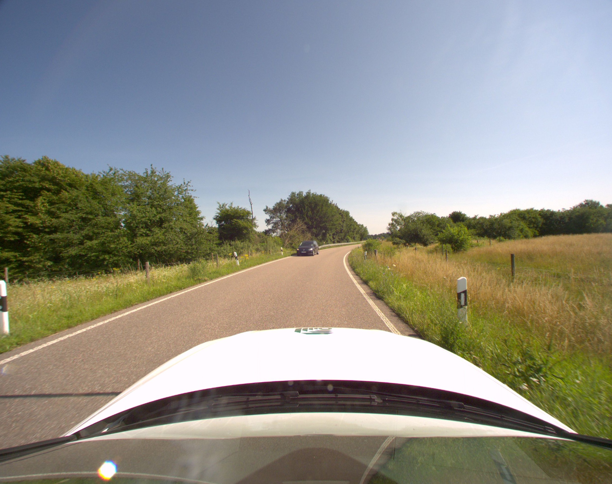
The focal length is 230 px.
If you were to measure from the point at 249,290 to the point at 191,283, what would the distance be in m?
2.63

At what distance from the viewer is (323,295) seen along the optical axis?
646 centimetres

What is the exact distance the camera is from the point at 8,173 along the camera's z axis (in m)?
16.6

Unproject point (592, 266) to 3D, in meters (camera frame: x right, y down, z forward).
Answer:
(14.74, 1.31, 11.94)

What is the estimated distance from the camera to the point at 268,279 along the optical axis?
9092 mm

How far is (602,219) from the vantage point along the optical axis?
184ft

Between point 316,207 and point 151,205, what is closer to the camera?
point 151,205

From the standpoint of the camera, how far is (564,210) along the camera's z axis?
62627 millimetres

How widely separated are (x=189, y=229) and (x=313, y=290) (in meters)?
21.0

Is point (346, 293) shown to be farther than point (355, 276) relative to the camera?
No

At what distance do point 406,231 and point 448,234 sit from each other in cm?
1996

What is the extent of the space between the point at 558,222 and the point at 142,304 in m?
88.2

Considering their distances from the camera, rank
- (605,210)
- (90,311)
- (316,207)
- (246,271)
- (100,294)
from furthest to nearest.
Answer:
(605,210) → (316,207) → (246,271) → (100,294) → (90,311)

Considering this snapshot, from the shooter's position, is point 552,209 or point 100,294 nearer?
point 100,294

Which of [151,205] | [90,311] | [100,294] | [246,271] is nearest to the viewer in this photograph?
[90,311]

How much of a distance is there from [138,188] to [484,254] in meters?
32.2

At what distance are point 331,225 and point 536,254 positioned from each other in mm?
35290

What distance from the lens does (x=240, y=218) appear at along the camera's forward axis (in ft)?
97.0

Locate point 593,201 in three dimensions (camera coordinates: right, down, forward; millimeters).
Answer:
(81396, -11067, 65719)

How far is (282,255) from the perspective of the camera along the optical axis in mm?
22775

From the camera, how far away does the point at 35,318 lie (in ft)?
14.9

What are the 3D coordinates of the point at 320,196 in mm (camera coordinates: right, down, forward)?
(2421, -10871, 57204)

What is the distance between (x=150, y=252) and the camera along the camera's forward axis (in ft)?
71.6
